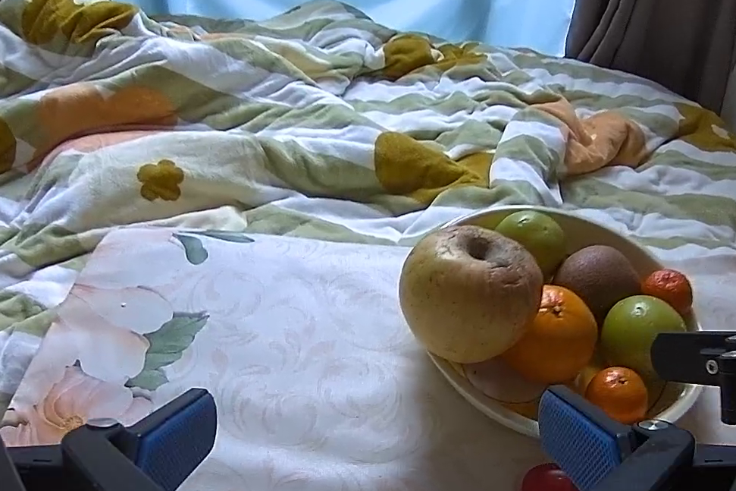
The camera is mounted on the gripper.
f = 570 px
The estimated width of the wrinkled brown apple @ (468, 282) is 6.5 cm.
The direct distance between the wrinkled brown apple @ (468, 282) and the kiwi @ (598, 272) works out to 12.8 cm.
